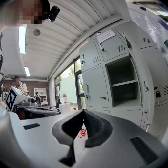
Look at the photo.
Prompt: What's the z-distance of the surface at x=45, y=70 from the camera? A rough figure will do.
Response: 2.89 m

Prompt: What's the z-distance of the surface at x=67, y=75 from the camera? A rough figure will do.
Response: 2.50 m

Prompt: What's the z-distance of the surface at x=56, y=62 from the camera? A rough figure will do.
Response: 2.34 m

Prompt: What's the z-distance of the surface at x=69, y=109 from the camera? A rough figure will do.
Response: 1.51 m

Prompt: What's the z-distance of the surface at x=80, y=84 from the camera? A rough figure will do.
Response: 1.84 m

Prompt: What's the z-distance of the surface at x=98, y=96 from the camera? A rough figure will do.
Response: 0.49 m

